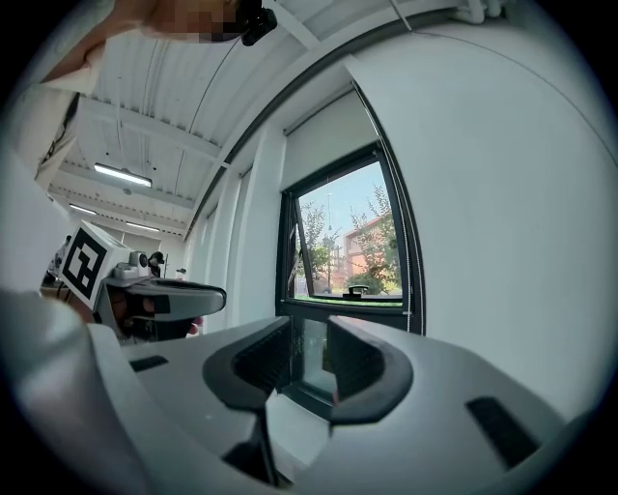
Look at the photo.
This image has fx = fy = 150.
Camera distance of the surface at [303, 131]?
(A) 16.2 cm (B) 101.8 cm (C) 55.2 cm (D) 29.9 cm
B
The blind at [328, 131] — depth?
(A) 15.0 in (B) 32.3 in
B
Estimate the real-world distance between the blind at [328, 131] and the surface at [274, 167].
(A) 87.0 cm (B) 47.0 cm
B
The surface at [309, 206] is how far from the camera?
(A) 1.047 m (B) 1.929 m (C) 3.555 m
A
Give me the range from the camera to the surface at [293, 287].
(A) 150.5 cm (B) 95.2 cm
B
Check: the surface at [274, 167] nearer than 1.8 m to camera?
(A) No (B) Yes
B
